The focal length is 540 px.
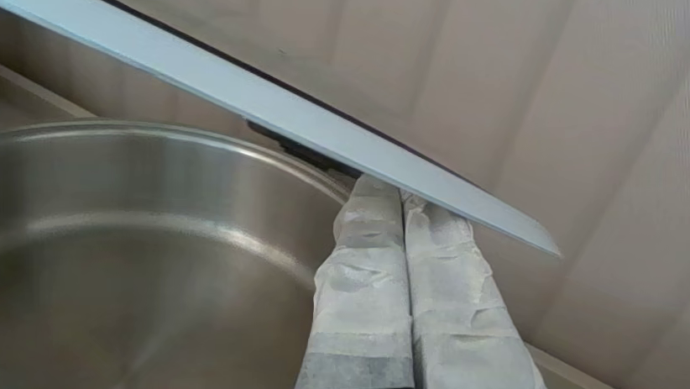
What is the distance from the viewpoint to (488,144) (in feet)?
1.209

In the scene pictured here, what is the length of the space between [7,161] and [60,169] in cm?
3.0

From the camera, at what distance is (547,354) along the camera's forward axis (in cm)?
39.7

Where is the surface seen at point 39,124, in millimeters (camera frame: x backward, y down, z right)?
(-333, -43, -188)

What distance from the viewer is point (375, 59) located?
1.247 feet

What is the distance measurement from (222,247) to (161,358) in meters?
0.088

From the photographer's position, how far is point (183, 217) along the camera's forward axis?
382 millimetres

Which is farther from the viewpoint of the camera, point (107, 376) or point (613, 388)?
point (613, 388)

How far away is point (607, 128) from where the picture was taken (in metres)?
0.328

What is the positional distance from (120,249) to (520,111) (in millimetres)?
280

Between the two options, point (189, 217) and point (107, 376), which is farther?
point (189, 217)

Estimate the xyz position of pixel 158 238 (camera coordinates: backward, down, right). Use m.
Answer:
(-0.374, 0.030, -0.129)

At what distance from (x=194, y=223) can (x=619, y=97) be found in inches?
11.39

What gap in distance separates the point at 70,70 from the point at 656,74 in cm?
50.9

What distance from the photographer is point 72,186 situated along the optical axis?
34.6 centimetres

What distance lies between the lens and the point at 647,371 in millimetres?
378

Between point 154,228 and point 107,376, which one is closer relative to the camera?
point 107,376

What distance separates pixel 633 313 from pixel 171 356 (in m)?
0.310

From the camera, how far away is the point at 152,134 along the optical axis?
1.160ft

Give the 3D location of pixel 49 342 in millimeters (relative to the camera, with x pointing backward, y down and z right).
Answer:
(-310, 85, -171)

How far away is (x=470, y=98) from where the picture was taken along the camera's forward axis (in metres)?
0.361
